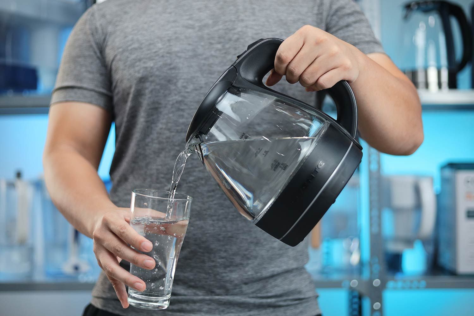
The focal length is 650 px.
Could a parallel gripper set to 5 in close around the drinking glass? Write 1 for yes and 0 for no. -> 1
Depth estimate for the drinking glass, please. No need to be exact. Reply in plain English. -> Depth: 32 in.
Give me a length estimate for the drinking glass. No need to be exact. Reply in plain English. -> Probably 6 in.
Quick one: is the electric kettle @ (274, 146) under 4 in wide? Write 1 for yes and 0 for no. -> 0
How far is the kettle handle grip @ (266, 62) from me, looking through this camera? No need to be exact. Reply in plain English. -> 30 in or so.
